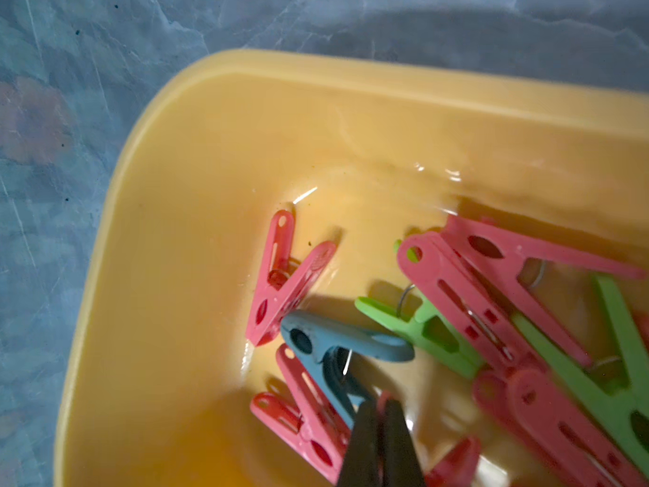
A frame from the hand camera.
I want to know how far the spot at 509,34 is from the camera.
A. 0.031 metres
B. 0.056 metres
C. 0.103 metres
C. 0.103 metres
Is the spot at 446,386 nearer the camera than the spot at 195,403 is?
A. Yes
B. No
A. Yes
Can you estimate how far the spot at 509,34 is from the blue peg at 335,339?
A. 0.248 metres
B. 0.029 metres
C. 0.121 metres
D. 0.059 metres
C. 0.121 metres
